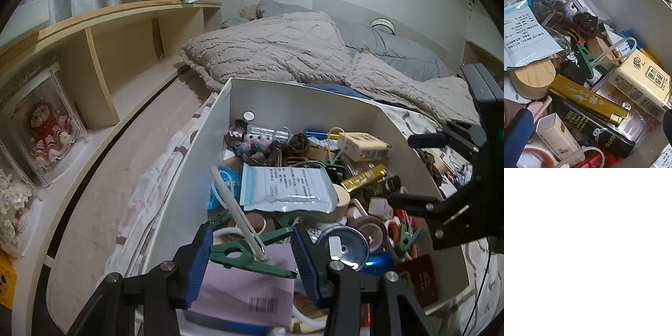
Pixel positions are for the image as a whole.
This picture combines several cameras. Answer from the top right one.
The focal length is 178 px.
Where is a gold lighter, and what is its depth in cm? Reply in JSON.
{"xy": [589, 99], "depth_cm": 16.4}
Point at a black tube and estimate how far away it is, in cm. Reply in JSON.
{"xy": [597, 129], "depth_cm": 15.0}
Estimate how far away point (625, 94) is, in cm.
18.0
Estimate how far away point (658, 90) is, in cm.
17.0
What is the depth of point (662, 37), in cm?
22.9
